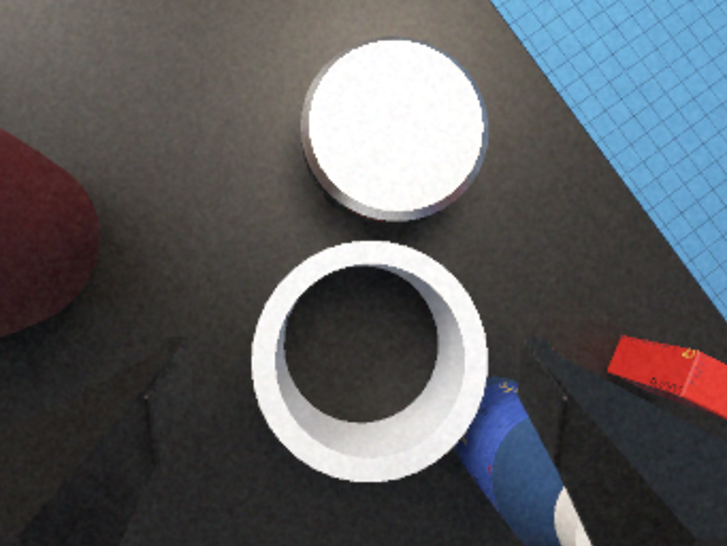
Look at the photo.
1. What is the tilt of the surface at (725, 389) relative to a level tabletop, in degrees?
0°
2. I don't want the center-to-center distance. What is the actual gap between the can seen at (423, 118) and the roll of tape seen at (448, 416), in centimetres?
1 centimeter
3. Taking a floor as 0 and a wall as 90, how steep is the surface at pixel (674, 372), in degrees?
90°
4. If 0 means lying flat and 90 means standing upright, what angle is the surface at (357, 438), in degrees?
90°
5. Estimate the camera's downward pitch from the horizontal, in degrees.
85°
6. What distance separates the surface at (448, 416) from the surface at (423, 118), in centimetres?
13 centimeters
